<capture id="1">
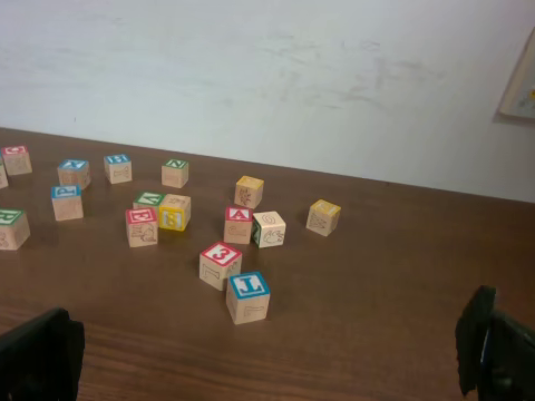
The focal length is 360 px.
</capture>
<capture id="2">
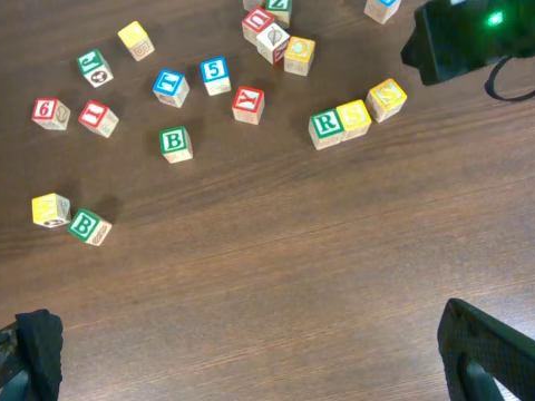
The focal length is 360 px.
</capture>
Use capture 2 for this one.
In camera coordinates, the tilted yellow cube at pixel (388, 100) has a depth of 16.0 in.
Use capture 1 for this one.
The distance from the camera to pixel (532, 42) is 20.1 in.
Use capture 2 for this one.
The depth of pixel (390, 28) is 18.4 in.
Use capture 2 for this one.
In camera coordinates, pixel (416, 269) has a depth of 15.4 in.
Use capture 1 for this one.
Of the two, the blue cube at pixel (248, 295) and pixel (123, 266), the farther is pixel (123, 266).
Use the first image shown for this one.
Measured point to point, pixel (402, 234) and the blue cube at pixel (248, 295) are 10.7 in apart.
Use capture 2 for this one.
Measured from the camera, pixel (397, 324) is 14.9 in away.
